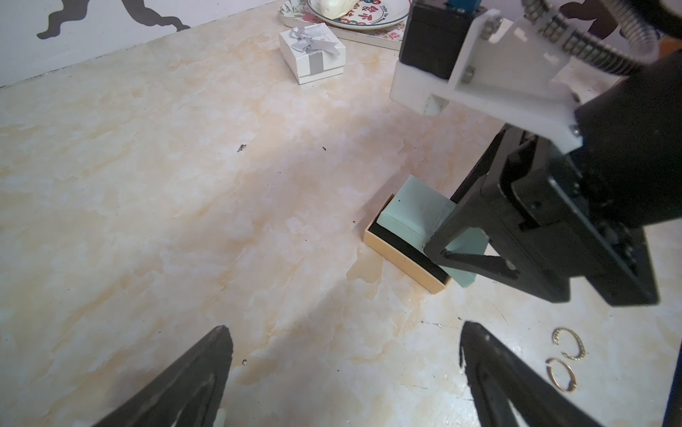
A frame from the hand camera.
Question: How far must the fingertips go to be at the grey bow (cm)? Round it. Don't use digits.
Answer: Thirty-five centimetres.

